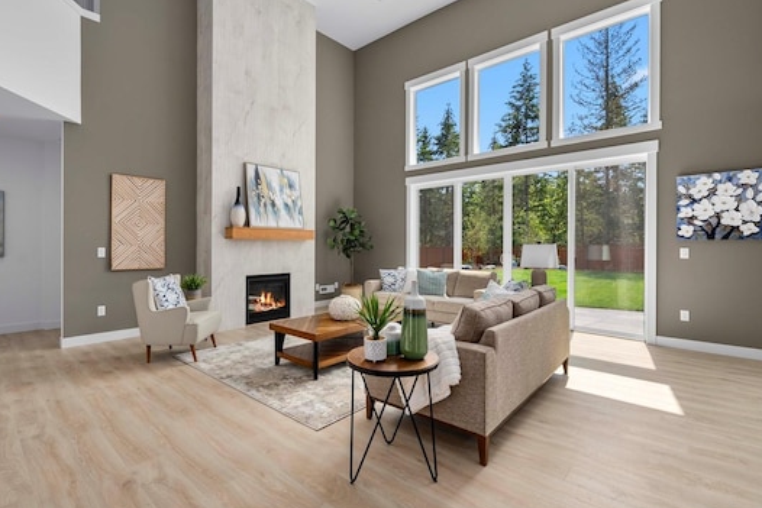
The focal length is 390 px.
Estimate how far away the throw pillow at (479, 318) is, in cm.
228.8
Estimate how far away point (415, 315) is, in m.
1.913
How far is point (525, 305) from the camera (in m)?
2.801
